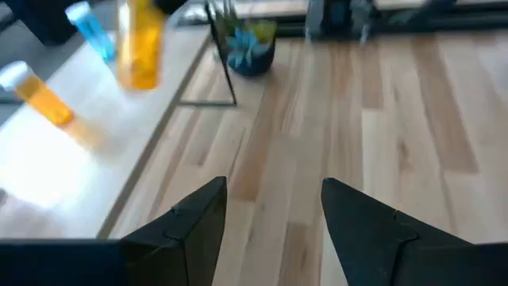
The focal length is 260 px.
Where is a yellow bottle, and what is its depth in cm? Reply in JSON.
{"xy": [20, 82], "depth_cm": 23.0}
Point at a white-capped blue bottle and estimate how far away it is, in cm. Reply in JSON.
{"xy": [82, 18], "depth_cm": 29.6}
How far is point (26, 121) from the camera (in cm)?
28.7
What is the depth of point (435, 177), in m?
0.31
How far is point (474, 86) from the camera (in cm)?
38.5
